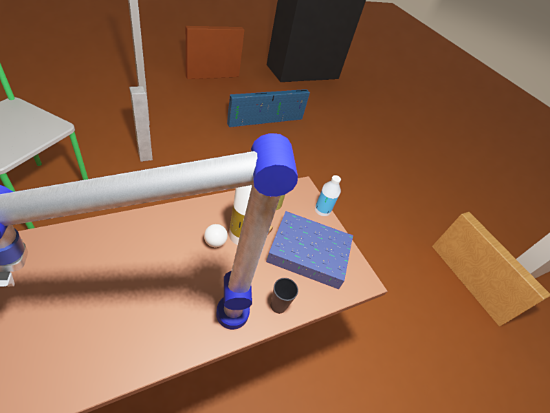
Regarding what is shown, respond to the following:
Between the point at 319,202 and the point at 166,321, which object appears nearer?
the point at 166,321

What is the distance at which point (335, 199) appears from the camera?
1224mm

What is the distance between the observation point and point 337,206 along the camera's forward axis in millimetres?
2374

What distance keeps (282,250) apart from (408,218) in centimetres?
164.3

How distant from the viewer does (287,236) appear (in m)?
1.119

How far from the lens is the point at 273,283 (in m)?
1.057

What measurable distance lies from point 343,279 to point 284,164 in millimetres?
639

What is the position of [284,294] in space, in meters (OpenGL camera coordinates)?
(0.029, -0.259, -1.004)

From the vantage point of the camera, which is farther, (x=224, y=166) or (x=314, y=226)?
(x=314, y=226)

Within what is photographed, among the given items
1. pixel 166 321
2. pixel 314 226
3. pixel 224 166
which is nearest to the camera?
pixel 224 166

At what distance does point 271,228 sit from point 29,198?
0.740 metres

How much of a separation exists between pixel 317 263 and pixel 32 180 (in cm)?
187.6

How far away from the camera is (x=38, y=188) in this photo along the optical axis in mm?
562

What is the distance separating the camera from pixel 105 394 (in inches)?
30.92

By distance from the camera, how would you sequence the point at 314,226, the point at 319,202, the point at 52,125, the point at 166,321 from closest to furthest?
the point at 166,321
the point at 314,226
the point at 319,202
the point at 52,125

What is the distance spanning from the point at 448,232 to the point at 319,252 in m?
1.413

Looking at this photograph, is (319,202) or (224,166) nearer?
(224,166)

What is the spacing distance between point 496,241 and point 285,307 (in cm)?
157.1

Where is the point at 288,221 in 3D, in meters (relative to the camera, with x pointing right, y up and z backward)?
(0.046, -0.050, -1.163)

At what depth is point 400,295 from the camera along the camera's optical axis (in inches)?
78.14

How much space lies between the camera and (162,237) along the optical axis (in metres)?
1.092

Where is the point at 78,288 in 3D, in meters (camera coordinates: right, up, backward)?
(-0.538, -0.224, -0.934)

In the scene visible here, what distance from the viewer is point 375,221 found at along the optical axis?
234.6cm
